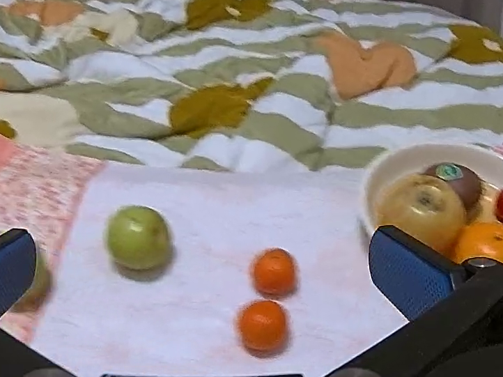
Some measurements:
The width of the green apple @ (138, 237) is 51 mm.
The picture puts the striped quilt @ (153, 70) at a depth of 1028 mm.
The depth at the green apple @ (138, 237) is 393 mm.
